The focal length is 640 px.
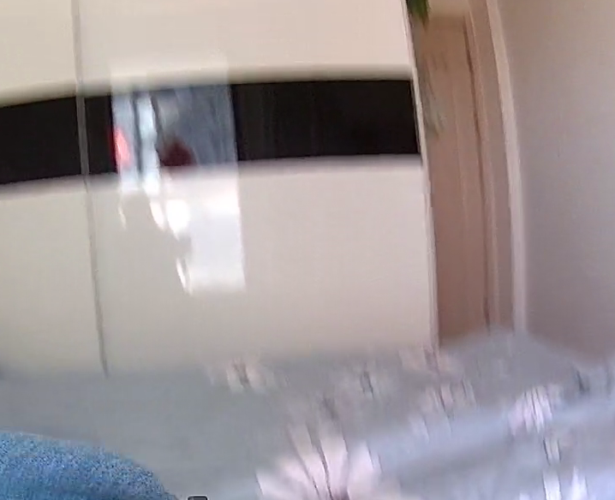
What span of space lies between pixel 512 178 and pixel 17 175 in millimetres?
2657

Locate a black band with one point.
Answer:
(98,139)

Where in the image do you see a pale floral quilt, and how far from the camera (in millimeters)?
(431, 451), 806 millimeters

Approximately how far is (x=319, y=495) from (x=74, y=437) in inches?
21.52

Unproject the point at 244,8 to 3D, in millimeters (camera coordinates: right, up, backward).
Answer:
(-168, 757, -1898)

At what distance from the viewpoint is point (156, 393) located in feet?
4.342

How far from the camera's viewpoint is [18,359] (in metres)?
1.755

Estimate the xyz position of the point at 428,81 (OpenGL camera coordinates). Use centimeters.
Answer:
(72.2, 98.2, -359.9)

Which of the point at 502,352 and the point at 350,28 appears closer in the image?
the point at 502,352

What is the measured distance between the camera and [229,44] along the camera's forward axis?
6.202ft

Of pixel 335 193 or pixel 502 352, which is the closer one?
pixel 502 352

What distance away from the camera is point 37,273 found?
1777 millimetres

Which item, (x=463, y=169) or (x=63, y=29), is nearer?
(x=63, y=29)

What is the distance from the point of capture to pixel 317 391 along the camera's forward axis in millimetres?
1318

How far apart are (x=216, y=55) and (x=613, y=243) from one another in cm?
189.8

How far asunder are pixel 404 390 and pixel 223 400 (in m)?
0.372

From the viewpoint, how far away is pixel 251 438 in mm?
1014

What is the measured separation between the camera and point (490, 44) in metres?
3.497

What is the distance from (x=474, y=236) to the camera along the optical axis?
3657 millimetres
